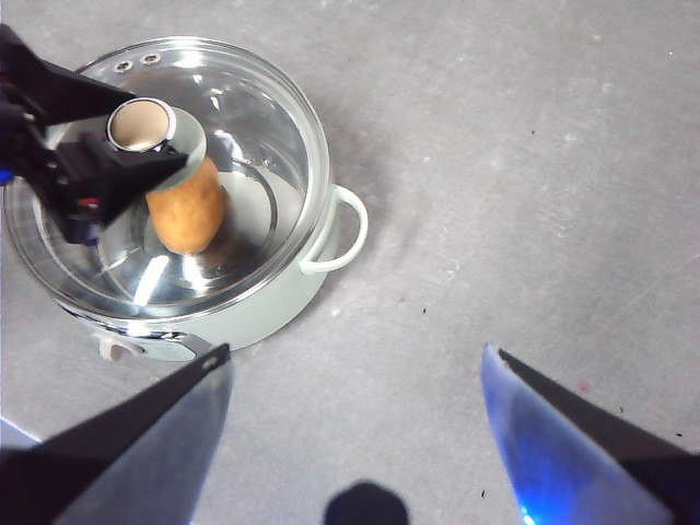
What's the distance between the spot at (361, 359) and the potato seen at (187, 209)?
8.0 inches.
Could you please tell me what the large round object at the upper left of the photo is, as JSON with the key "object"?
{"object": "pot with a glass lid"}
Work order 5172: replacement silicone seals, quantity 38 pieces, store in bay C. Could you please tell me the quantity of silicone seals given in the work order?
38 pieces
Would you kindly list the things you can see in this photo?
There is a pale pot with a clear glass lid, an orange-brown potato, a black gripper at the lid's knob, a grey surface and parts of another gripper at the bottom edge.
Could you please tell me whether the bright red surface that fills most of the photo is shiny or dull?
The surface is actually grey rather than bright red, and it looks mostly dull.
